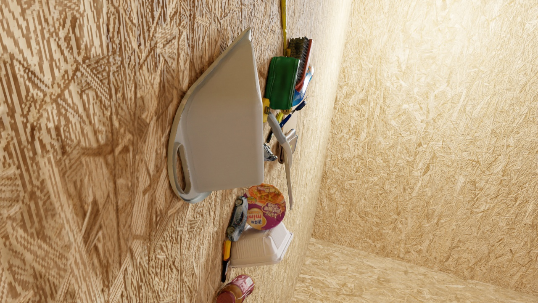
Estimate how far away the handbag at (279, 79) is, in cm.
96.4
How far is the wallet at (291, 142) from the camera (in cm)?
123.4
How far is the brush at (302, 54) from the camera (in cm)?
106.0
